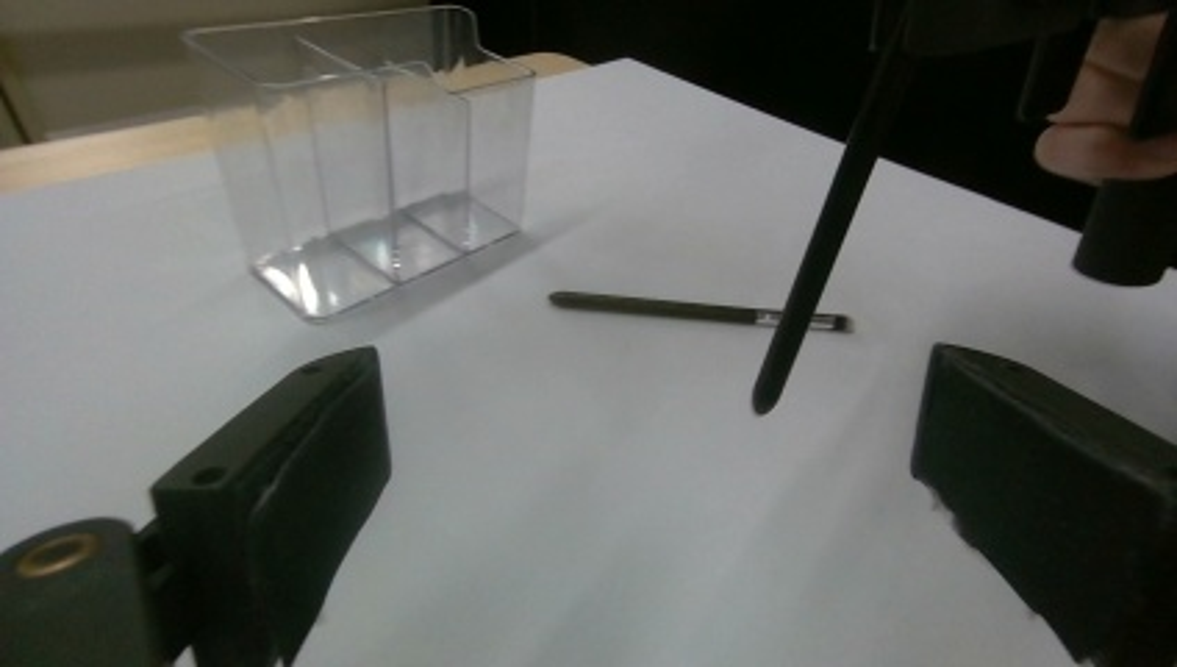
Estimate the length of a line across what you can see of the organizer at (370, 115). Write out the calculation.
Real size ~ 13.4 cm
Edges: (227, 183), (532, 98)
Apparent size = sqrt((532 - 227)**2 + (183 - 98)**2) = 317 px
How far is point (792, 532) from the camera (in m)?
0.209
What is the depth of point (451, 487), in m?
0.203
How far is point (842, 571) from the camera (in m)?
0.200
